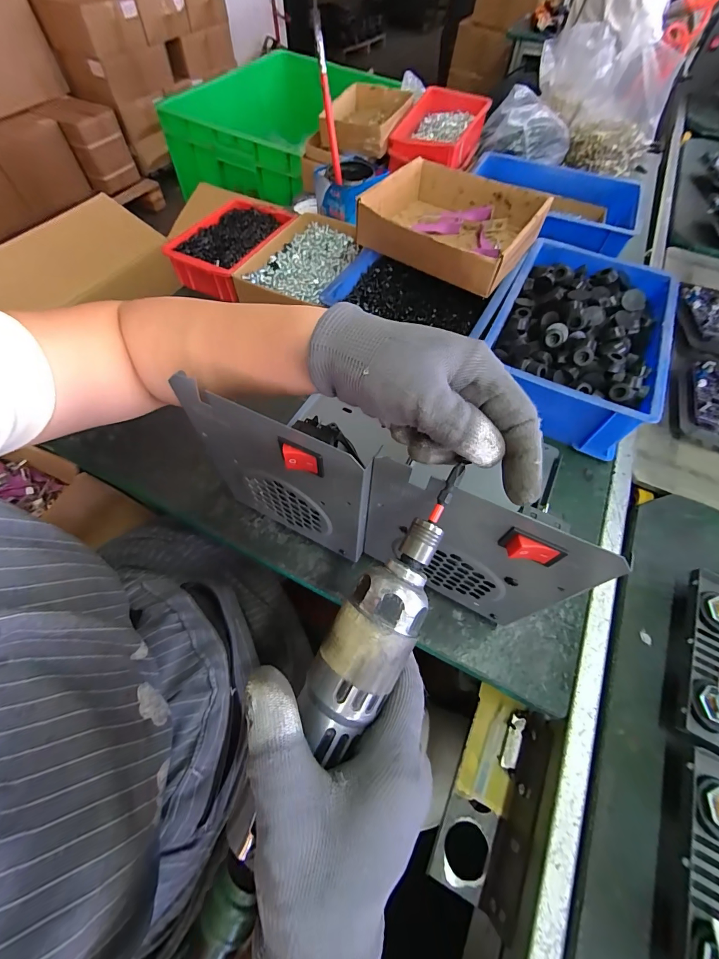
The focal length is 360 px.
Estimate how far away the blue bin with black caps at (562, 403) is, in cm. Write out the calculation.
Endpoints: (608, 257), (556, 441)
Actual size ≈ 26.3 cm
Size in the image = √((608 - 556)² + (441 - 257)²) = 191 px
Depth = focal length · actual size / size in the image = 360 · 26.3 / 191 = 49.6 cm
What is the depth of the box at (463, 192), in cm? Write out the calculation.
Endpoints: (370, 187), (526, 253)
Actual size ≈ 23.8 cm
Size in the image = √((526 - 370)² + (253 - 187)²) = 169 px
Depth = focal length · actual size / size in the image = 360 · 23.8 / 169 = 50.7 cm
